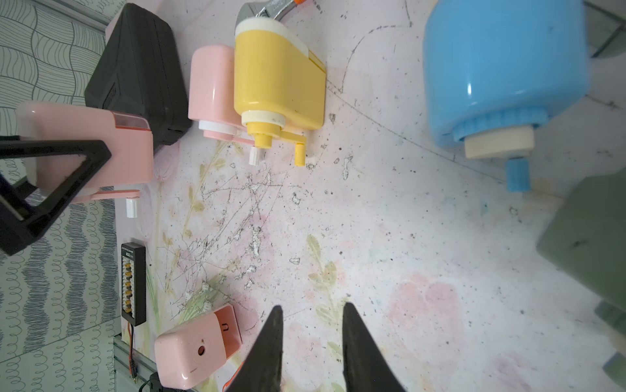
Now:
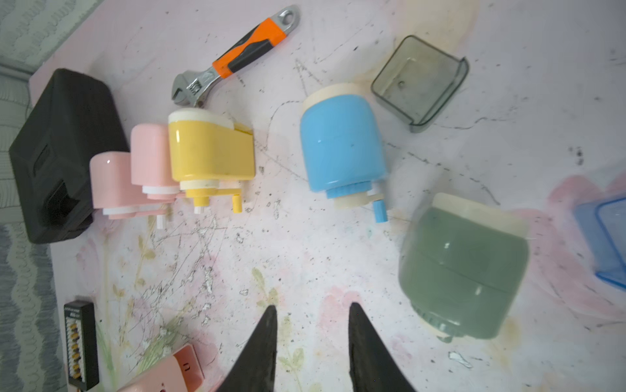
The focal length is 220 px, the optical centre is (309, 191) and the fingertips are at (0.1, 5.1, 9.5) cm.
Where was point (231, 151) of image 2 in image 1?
[303, 84]
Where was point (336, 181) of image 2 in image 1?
[487, 99]
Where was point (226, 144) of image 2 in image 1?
[299, 73]
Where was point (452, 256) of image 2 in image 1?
out of view
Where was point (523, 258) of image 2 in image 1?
out of view
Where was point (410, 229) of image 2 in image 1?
[561, 209]
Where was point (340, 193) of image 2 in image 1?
[483, 126]
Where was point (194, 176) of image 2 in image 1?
[260, 105]
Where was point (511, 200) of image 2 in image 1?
out of view
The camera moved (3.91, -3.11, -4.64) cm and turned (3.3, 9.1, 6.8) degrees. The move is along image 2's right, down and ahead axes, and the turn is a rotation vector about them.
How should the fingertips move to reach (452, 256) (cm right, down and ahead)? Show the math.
Match in image 1: out of view, so can't triangulate
Depth ≈ 12.0 cm
Right of the camera ≈ 7.8 cm
Down from the camera ≈ 3.3 cm
Offset = (right, down, depth) - fingertips = (7.8, 3.3, 12.0) - (0.1, 5.1, 9.5) = (7.7, -1.8, 2.5) cm
Between the fingers? no
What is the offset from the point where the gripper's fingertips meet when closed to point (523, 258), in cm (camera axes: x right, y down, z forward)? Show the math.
Match in image 1: out of view, so can't triangulate
Depth ≈ 11.5 cm
Right of the camera ≈ 11.3 cm
Down from the camera ≈ 3.3 cm
Offset = (right, down, depth) - fingertips = (11.3, 3.3, 11.5) - (0.1, 5.1, 9.5) = (11.2, -1.8, 2.0) cm
Between the fingers? no
